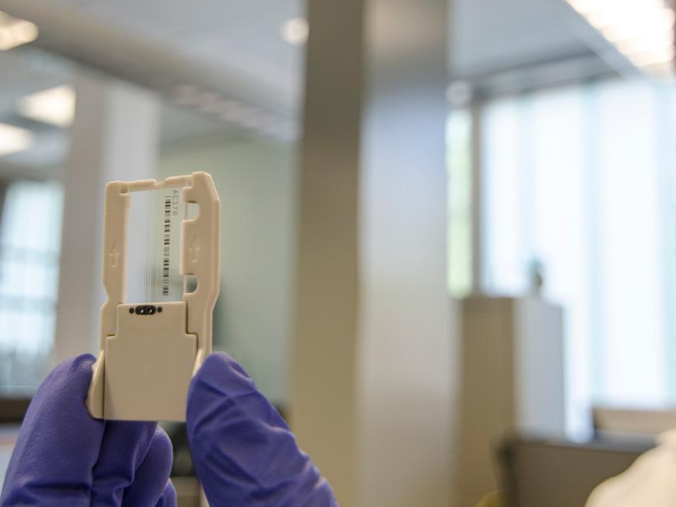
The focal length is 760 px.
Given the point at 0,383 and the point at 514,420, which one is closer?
the point at 514,420

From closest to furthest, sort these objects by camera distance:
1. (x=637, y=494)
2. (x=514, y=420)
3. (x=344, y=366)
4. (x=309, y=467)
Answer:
(x=309, y=467) < (x=637, y=494) < (x=344, y=366) < (x=514, y=420)

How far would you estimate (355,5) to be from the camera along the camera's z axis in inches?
92.1

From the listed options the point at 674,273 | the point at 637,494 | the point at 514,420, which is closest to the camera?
the point at 637,494

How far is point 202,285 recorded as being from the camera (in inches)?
22.8

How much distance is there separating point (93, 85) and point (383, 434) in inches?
72.7

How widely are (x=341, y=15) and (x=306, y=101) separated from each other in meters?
0.28

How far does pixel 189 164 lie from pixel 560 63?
9.68 ft

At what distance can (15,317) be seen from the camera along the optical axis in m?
7.20

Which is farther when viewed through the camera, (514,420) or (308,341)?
(514,420)

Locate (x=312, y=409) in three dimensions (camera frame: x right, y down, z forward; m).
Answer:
(-0.08, 0.47, 2.28)

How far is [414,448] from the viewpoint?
2449 millimetres

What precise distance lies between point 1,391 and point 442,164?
1.54 m

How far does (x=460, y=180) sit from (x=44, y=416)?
4.96 meters

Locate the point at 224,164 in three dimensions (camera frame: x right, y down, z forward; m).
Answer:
(-0.94, -0.74, 6.34)

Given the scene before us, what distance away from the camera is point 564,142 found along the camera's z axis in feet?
16.3

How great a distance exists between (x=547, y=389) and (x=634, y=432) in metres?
1.08

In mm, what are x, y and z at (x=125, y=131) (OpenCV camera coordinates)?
(-846, -486, 3080)

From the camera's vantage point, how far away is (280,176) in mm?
6392

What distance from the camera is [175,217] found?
0.60 meters

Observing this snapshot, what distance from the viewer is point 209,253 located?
1.89 feet

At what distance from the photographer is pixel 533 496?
1.87 metres

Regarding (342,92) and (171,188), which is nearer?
(171,188)
